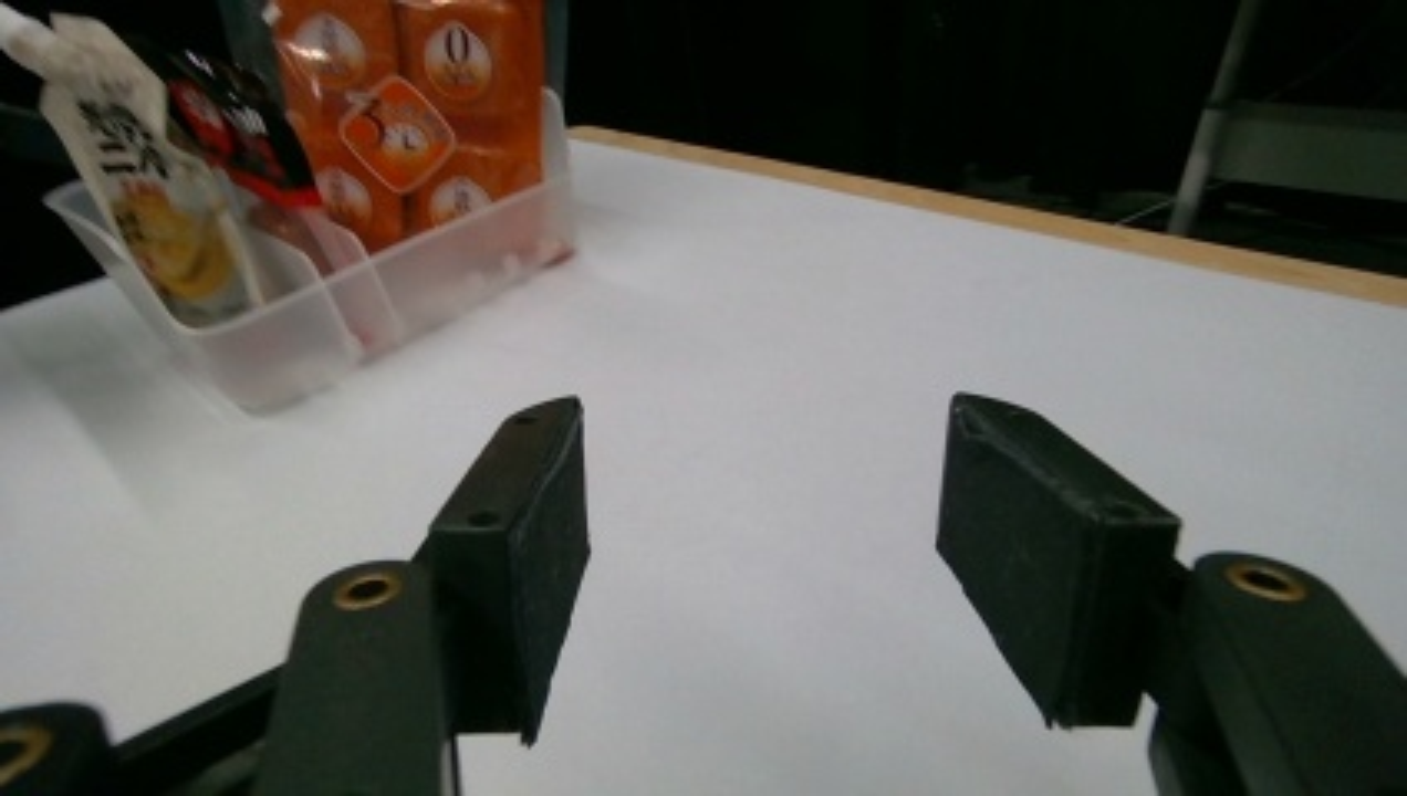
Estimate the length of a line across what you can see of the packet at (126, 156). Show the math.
Real size: about 4.3 cm
Edge pixels: (83, 182), (165, 133)
Size in pixels = sqrt((165 - 83)^2 + (182 - 133)^2) = 96 px
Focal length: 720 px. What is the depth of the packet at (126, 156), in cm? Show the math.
Distance from the camera = focal length * real size / size in pixels = 720 * 4.3 / 96 = 32.2 cm
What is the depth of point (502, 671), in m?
0.072
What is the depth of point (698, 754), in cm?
19.0
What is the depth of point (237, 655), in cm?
23.1
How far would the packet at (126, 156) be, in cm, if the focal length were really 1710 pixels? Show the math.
Distance from the camera = focal length * real size / size in pixels = 1710 * 4.3 / 96 = 76.6 cm
